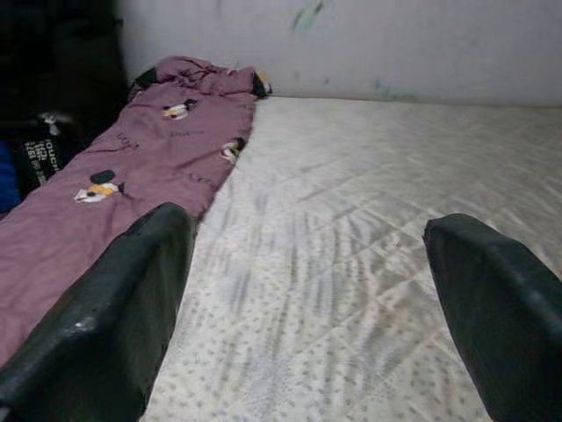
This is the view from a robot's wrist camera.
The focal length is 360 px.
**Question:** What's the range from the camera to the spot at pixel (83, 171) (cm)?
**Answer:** It's roughly 87.5 centimetres from the lens.

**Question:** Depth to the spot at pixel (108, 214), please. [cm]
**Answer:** It's 72.0 centimetres away.

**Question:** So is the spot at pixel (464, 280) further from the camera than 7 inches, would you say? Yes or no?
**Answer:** no

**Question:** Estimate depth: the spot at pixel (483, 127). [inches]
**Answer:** Somewhere near 45.7 inches.

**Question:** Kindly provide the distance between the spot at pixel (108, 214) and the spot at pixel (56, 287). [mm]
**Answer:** About 194 millimetres, straight-line.

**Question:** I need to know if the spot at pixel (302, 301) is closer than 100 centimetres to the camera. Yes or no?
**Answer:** yes

